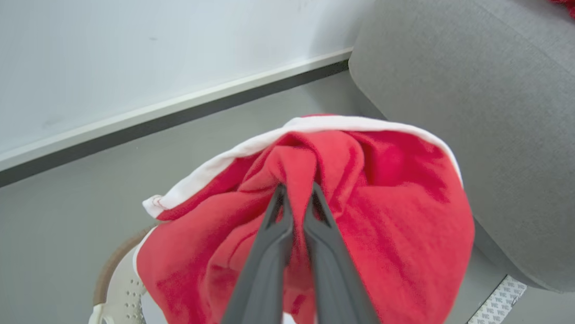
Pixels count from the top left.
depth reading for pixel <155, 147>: 0.523 m
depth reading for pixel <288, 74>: 0.614 m
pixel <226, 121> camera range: 0.581 m
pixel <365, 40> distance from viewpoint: 0.485 m
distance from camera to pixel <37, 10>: 0.304 m
